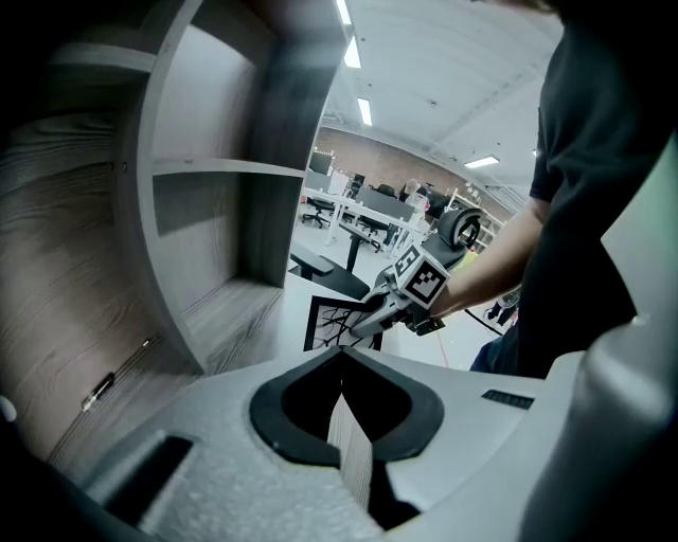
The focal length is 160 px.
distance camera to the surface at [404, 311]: 25.3 cm.
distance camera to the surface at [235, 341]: 24.8 cm.
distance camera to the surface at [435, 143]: 299.0 cm.
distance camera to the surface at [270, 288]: 39.1 cm.
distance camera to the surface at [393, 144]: 363.1 cm.
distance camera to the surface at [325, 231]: 326.4 cm.
